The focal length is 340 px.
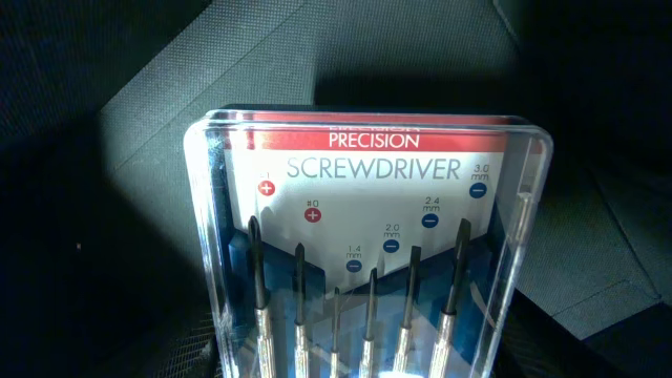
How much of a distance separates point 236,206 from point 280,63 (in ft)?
0.183

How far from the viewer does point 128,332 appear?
13.4 cm

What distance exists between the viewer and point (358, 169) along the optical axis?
78mm

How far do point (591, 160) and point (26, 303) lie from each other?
7.80 inches

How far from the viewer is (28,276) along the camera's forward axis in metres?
0.115

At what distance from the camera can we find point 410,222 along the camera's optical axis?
8.3 centimetres

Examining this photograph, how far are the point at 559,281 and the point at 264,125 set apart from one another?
137mm

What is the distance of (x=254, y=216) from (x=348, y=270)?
2.7 centimetres

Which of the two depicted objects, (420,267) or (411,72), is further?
(411,72)

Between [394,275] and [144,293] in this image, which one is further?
[144,293]

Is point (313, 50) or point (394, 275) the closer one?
point (394, 275)

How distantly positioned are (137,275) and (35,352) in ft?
0.126

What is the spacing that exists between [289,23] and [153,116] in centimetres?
5.6

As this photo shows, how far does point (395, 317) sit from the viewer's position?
0.290 feet

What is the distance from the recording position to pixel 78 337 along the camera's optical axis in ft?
0.384

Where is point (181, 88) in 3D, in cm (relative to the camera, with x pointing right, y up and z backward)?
(-5.1, 3.3, -11.5)

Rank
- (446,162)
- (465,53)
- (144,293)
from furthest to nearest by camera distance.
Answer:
1. (144,293)
2. (465,53)
3. (446,162)

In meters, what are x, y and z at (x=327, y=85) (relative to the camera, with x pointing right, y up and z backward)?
(-0.002, 0.034, -0.114)

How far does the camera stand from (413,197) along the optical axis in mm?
81

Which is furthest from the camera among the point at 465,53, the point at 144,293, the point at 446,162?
the point at 144,293

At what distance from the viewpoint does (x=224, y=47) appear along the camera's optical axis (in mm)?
111

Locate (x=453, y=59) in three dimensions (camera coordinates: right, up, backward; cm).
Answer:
(3.9, 4.2, -11.1)

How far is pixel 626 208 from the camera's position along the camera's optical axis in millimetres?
123
